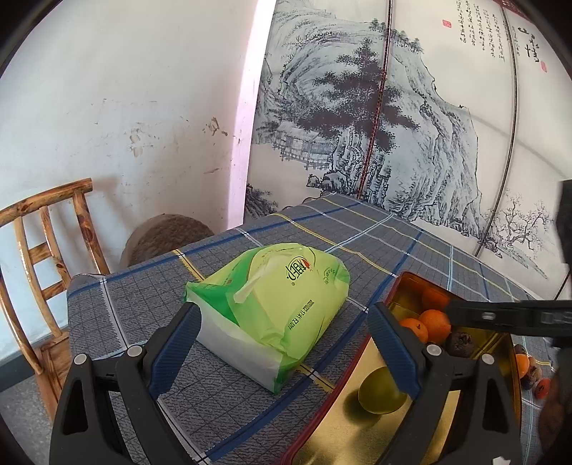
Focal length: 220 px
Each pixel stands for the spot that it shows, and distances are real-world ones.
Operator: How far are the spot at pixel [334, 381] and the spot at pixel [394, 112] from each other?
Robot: 74.2 centimetres
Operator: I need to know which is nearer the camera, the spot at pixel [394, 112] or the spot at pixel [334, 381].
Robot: the spot at pixel [334, 381]
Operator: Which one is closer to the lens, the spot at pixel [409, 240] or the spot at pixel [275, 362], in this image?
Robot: the spot at pixel [275, 362]
